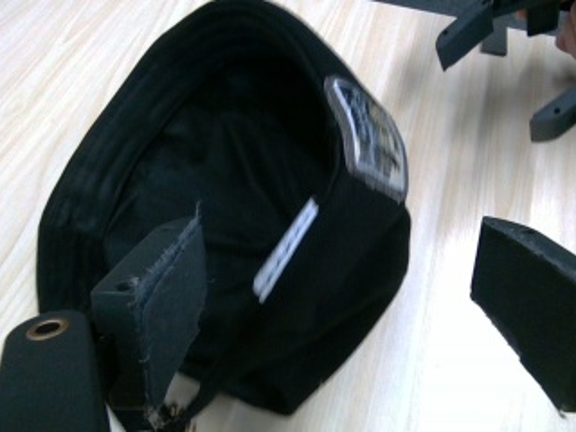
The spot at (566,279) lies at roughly 68 millimeters from the camera.
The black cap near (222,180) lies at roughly 253 millimeters from the camera.
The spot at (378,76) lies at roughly 310 millimeters from the camera.
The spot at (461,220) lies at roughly 246 millimeters from the camera.
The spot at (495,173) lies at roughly 262 millimeters from the camera.
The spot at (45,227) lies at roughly 229 millimeters from the camera.
